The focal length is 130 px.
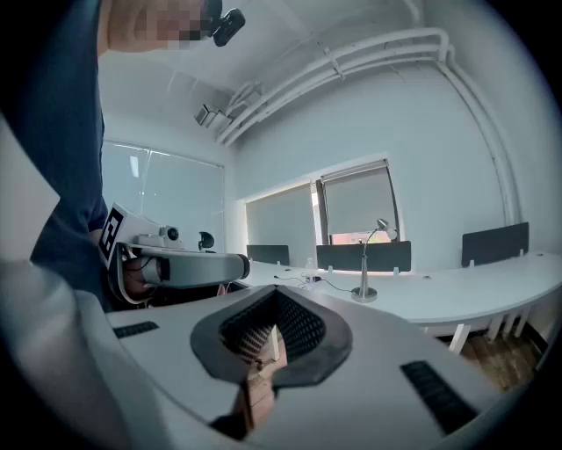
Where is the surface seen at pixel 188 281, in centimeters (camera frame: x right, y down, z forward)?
(-7.0, 4.6, 8.5)

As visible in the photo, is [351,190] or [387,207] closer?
[387,207]

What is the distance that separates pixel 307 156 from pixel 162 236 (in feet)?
6.29

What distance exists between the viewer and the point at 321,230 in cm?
152.9

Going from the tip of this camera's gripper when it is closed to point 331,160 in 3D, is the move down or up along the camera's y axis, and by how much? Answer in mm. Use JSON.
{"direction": "up", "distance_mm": 683}

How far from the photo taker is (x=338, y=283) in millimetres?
880

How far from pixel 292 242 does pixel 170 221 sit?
65.84 inches

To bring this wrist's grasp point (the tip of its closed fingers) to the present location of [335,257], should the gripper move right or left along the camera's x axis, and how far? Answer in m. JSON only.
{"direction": "right", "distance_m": 0.511}

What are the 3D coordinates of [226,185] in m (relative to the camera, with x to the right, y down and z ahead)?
(-0.916, -0.636, 2.147)

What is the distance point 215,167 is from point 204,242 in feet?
4.36

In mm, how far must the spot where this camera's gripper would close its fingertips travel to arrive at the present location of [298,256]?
1616

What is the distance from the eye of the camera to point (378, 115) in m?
0.90

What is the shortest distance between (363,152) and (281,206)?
3.884 ft

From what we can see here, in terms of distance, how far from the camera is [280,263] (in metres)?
1.58

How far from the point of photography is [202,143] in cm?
182.4

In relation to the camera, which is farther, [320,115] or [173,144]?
[173,144]

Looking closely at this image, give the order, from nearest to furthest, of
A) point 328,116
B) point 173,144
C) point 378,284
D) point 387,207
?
1. point 378,284
2. point 387,207
3. point 328,116
4. point 173,144

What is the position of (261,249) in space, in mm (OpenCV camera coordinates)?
(-261, 372, 1783)

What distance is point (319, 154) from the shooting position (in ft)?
4.33

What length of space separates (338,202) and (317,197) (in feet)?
0.92

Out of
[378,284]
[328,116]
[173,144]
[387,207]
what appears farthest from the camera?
[173,144]

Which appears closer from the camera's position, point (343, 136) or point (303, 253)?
point (343, 136)

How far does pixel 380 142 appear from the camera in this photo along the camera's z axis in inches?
36.60

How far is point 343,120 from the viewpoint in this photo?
113.3cm

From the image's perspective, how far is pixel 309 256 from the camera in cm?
156.0

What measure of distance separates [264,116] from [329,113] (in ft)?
2.94

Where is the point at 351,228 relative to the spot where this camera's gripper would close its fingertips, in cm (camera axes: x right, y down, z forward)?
(76.1, 1.1, 119.5)
